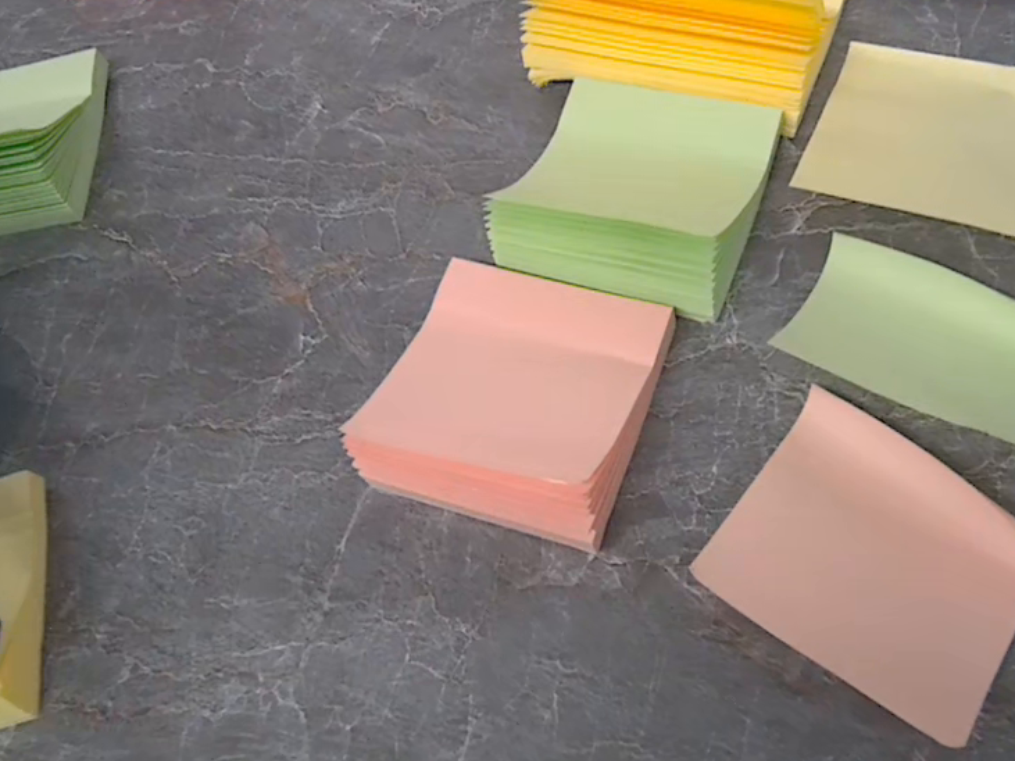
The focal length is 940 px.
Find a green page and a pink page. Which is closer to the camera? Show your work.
Green page: at (900, 328), depth ≈ 28.3 cm
Pink page: at (864, 553), depth ≈ 25.2 cm
Depths: 25.2 < 28.3
Closer to the camera: pink page
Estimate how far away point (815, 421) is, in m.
0.277
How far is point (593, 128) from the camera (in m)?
0.335
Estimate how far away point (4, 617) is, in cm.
28.7
